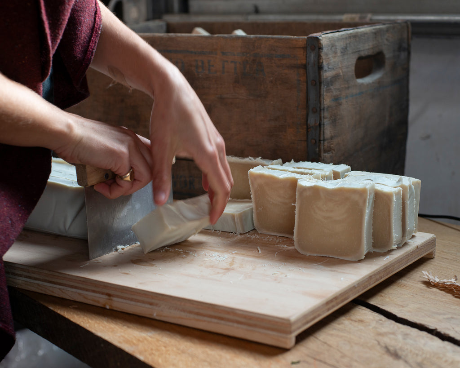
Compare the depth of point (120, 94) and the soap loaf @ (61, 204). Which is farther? point (120, 94)
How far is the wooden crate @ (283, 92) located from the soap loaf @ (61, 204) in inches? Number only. 13.0
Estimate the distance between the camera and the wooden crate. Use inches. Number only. 41.0
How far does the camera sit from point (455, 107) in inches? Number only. 54.2
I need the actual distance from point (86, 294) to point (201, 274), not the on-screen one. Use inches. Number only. 4.9
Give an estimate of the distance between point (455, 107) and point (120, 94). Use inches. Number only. 23.8
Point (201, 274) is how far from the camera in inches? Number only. 32.8
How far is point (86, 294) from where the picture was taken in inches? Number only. 32.7
